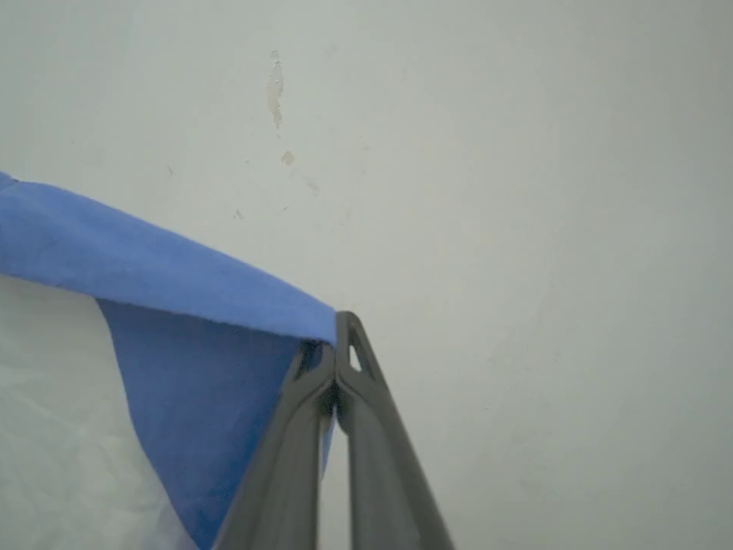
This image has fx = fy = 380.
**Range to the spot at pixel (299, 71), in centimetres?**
The camera is 48.0 cm from the spot at pixel (299, 71).

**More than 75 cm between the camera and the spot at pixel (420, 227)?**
No

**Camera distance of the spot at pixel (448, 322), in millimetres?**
It's about 442 mm away.

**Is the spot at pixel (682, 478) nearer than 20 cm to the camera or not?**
No

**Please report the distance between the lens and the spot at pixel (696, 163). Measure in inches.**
Looks like 15.7 in.

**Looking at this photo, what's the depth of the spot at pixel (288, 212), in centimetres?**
Looks like 49.5 cm.

